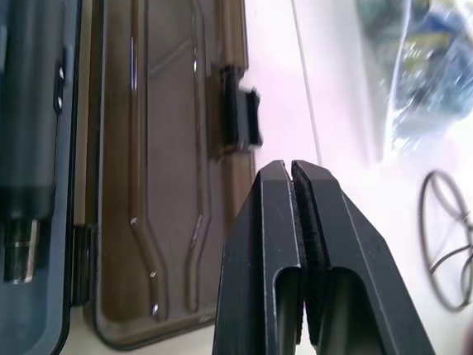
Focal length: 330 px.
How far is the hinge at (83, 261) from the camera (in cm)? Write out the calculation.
Actual span: about 2.9 cm
Edge pixels: (82, 305), (85, 227)
Span in pixels = sqrt((85 - 82)^2 + (305 - 227)^2) = 78 px
Depth = focal length * actual span / span in pixels = 330 * 2.9 / 78 = 12.3 cm
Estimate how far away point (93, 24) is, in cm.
14.8
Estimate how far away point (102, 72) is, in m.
0.15
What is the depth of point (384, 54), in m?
0.35
